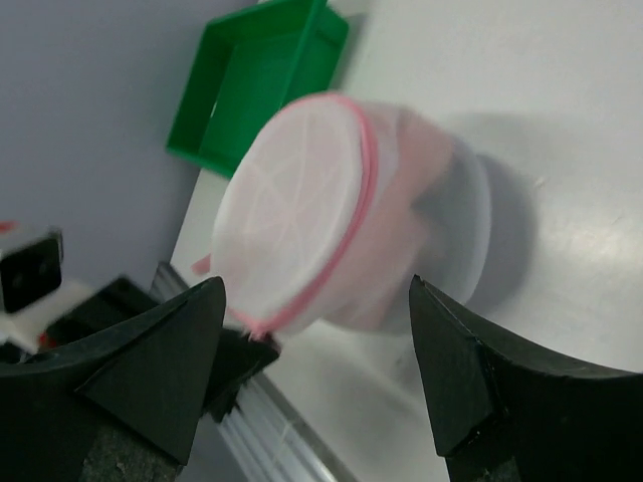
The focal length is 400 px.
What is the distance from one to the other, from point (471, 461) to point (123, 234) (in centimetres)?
77.0

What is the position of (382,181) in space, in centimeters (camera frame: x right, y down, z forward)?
(2.9, -3.2, 21.8)

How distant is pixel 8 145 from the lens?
1.960 ft

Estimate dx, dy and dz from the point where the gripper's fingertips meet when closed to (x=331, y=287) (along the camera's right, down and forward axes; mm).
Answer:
(6, 9, 73)

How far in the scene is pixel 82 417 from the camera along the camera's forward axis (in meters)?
0.065

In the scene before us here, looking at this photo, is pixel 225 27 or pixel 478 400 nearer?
pixel 478 400

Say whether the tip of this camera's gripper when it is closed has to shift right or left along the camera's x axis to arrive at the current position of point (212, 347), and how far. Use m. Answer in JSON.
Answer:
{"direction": "left", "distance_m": 0.034}

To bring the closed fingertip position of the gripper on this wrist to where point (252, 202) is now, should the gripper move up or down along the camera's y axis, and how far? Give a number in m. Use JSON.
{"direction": "up", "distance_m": 0.044}

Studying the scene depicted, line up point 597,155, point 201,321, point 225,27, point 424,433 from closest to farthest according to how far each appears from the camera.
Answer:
point 201,321 → point 597,155 → point 424,433 → point 225,27

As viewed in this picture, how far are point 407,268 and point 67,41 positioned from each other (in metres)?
0.665

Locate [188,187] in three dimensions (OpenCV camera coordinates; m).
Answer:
(-0.279, -0.102, 0.777)

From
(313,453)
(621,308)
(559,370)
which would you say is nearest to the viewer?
(559,370)

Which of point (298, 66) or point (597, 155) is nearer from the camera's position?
point (597, 155)

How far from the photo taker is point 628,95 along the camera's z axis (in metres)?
0.247

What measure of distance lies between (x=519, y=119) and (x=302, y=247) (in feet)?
0.650

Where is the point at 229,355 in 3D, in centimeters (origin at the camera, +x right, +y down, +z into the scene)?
(-6.1, 7.1, 24.0)

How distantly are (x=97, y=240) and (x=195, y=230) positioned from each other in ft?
0.596

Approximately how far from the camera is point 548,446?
0.190 ft

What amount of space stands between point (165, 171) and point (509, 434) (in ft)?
2.542

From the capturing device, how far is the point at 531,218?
27.5cm

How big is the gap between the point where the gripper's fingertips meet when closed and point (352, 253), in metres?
0.072

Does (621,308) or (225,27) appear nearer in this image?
(621,308)

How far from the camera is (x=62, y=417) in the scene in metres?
0.060

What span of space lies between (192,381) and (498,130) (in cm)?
29.0

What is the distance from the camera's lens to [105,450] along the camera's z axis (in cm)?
7.3

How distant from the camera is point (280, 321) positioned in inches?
9.19

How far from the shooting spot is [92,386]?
0.068m
